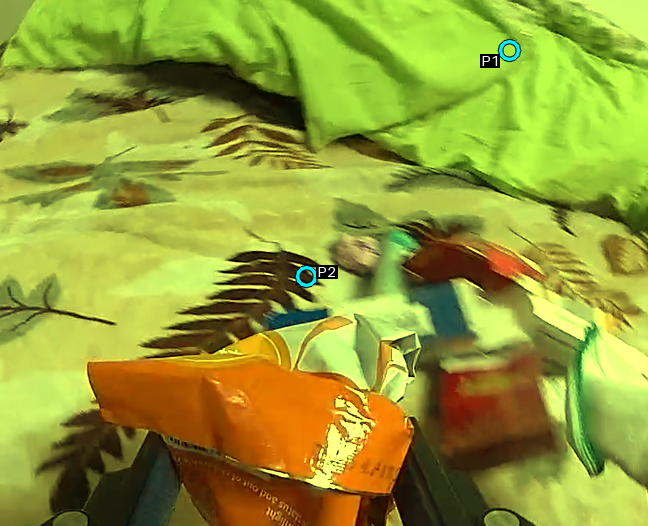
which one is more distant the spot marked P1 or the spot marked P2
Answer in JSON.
{"estimate": "spot marked P1"}
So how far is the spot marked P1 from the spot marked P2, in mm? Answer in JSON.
{"estimate_mm": 468}
